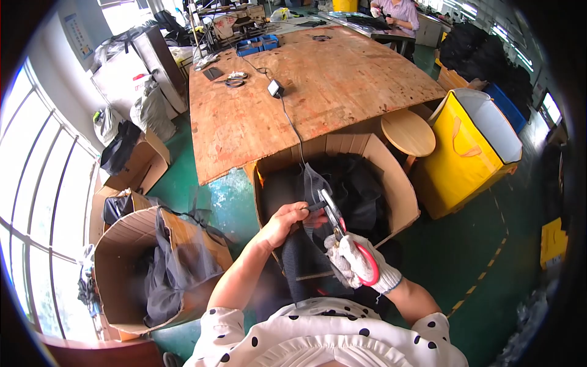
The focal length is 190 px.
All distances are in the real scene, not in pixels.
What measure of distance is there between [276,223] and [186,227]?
570 millimetres

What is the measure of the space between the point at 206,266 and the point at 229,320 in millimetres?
222

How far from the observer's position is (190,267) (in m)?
0.484

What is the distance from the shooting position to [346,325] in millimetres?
234

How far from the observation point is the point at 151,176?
5.115ft

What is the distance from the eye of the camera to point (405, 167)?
0.732 meters

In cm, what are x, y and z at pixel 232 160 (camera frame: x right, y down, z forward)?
(-15.7, -7.9, 53.3)

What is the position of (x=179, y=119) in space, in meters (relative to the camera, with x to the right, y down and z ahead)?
(-1.260, -0.802, 1.875)

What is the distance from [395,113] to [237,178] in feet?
3.727

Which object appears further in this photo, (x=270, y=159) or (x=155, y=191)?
(x=155, y=191)

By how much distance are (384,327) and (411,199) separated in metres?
0.498

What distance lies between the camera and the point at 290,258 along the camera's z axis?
35.4cm

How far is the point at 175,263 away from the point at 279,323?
0.425 meters

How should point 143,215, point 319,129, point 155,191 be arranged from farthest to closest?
point 155,191, point 143,215, point 319,129

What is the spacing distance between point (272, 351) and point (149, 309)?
0.553m

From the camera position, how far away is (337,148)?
0.802 meters

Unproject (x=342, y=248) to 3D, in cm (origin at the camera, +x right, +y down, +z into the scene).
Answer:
(9.3, 10.1, 29.2)

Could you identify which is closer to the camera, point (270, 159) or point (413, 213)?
point (413, 213)

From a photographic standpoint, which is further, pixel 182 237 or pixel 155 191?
pixel 155 191

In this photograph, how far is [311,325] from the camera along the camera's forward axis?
0.247m

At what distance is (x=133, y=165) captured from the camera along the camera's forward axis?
4.863 ft

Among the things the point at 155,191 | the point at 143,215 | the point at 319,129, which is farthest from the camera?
the point at 155,191

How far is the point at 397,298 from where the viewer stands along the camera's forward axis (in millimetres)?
270
